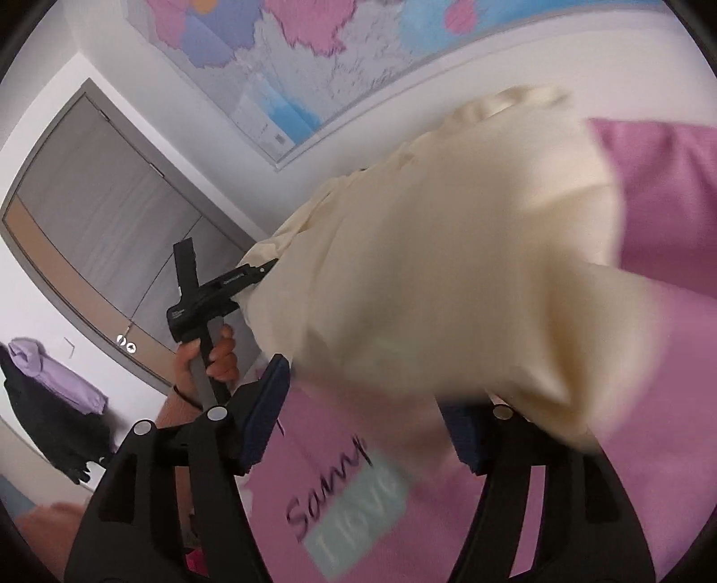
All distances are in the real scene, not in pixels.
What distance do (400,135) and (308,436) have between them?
36.6 centimetres

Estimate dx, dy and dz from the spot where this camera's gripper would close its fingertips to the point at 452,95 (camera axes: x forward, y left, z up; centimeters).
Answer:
(9.2, -9.4, 24.1)

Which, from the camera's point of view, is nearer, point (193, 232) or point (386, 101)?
point (386, 101)

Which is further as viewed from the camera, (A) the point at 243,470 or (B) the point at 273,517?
(B) the point at 273,517

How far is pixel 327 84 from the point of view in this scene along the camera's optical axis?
0.292 metres

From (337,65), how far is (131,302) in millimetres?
1192

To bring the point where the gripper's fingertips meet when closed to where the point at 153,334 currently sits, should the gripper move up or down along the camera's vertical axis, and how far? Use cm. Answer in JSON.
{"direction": "down", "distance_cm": 14.5}

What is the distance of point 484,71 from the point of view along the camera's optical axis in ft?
0.571

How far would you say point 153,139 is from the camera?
0.722 metres

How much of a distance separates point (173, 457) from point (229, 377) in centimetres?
27.1

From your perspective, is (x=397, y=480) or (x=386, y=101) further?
(x=386, y=101)

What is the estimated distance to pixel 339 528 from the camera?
0.158 m

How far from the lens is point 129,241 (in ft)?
2.759

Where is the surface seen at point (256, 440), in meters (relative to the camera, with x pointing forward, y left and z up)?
(0.072, 0.032, -0.045)

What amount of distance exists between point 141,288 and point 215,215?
462mm

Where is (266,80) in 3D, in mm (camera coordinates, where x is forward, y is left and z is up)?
(314, 143, 325)

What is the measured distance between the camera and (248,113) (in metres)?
0.410

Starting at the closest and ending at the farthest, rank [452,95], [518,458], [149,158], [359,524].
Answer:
[518,458] < [359,524] < [452,95] < [149,158]

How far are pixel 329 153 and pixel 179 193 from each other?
2.878 ft

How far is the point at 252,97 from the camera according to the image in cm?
36.1

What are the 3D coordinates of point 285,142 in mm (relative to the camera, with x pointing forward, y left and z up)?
(460, 143, 288)

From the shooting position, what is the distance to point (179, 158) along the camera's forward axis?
0.829 metres

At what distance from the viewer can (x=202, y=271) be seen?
1.078 meters

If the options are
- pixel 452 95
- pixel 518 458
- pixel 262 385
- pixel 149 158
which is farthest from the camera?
pixel 149 158

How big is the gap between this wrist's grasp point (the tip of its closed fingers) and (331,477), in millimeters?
142

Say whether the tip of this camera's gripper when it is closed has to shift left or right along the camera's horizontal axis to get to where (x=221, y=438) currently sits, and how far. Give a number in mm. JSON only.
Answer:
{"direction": "left", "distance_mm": 41}

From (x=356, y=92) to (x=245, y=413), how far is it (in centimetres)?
36.0
